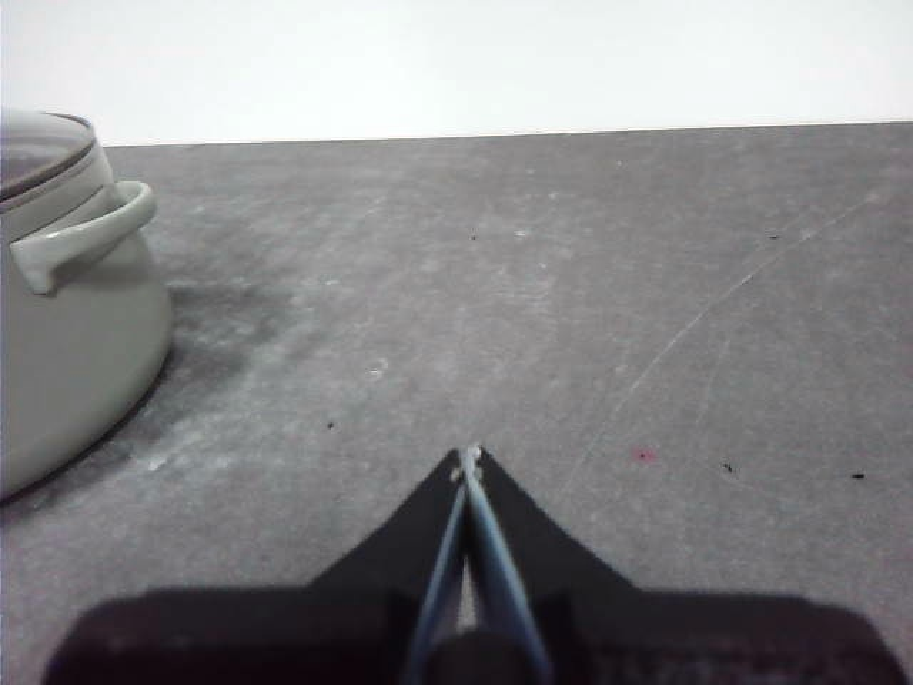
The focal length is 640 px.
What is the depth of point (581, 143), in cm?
72.3
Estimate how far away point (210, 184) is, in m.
0.71
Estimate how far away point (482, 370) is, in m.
0.37
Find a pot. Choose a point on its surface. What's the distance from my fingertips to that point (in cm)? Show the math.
Where the fingertips would meet: at (467, 464), depth ≈ 13.4 cm
Pot: at (64, 314), depth ≈ 29.3 cm
Forward = object depth − fingertip depth = 29.3 − 13.4 = 15.9 cm
Right of the fingertips ≈ -18.2 cm
Down from the fingertips ≈ -3.8 cm
Distance = √(forward² + right² + down²) = √(15.9² + (-18.2)² + (-3.8)²) = 24.5 cm
